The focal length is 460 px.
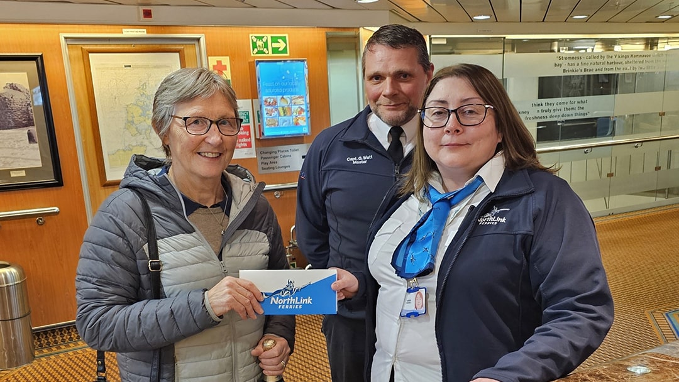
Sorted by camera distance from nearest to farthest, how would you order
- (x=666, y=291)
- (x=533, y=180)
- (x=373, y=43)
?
1. (x=533, y=180)
2. (x=373, y=43)
3. (x=666, y=291)

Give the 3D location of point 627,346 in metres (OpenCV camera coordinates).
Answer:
(2.16, 1.17, 3.44)

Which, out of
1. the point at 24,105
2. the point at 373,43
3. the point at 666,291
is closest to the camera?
the point at 373,43

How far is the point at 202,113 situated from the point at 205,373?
0.80m

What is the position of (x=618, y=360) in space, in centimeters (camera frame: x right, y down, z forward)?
(53, 32, 87)

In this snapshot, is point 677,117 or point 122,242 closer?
point 122,242

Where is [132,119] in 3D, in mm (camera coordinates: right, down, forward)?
(-1757, -607, 3889)

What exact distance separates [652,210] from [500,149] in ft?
23.6

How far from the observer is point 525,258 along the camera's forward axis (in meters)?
1.22

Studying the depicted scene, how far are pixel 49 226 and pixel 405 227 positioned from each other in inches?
134

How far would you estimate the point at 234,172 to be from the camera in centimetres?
169

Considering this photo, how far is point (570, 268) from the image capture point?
113cm

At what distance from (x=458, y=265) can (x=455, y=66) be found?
24.0 inches

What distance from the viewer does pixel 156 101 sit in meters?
1.46

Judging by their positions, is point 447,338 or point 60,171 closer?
point 447,338

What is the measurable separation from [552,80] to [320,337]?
5013 mm

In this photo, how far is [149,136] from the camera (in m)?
3.97

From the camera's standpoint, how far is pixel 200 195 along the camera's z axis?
1.51 meters

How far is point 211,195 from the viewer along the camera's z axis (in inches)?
60.2

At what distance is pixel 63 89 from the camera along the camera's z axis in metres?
3.64

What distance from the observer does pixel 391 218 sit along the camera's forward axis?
62.0 inches

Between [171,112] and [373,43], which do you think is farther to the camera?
[373,43]

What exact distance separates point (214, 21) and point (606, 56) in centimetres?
572
